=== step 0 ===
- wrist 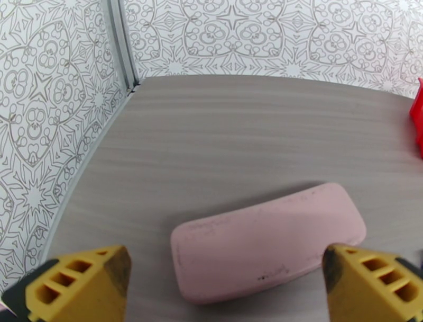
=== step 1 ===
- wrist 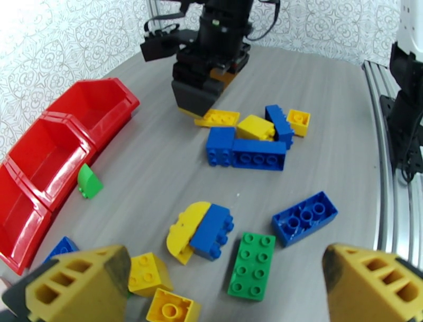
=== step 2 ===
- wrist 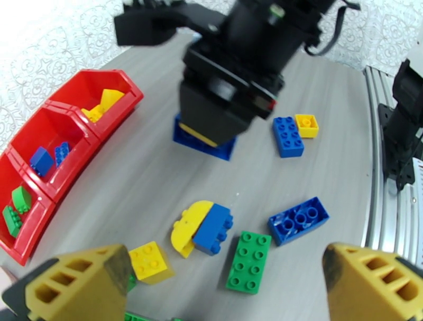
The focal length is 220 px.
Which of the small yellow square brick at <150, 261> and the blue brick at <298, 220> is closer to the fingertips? small yellow square brick
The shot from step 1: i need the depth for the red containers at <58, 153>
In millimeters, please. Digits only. 340
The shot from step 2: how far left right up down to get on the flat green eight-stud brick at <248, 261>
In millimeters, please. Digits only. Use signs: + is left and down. [-24, 99]
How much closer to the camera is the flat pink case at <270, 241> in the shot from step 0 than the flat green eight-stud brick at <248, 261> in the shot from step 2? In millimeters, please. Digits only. 41
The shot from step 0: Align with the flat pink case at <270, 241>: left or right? right
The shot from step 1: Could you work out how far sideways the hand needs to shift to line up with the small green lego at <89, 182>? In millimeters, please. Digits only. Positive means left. 181
